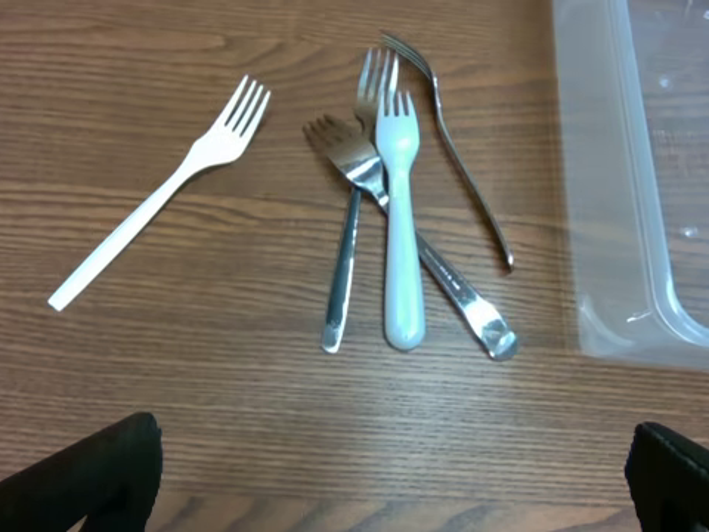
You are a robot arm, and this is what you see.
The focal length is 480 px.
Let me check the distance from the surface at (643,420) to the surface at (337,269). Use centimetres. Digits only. 18.9
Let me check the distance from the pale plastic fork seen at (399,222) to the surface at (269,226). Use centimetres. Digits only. 7.6
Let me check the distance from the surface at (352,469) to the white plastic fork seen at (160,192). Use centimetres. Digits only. 18.8
